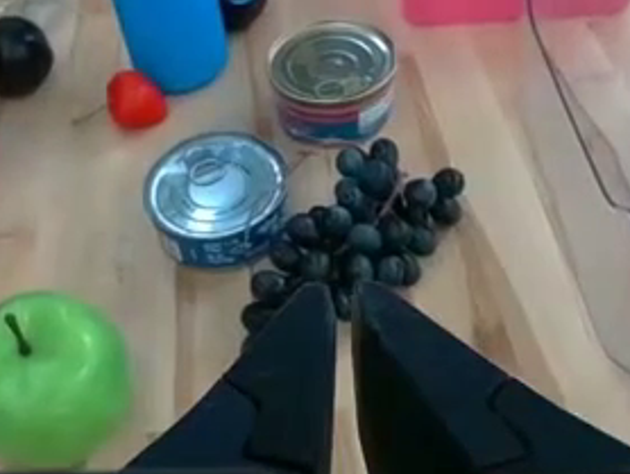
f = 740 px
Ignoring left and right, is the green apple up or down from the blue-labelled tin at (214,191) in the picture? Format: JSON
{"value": "down"}
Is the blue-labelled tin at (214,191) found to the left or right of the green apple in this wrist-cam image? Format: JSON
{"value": "right"}
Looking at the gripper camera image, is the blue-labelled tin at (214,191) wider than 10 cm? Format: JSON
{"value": false}
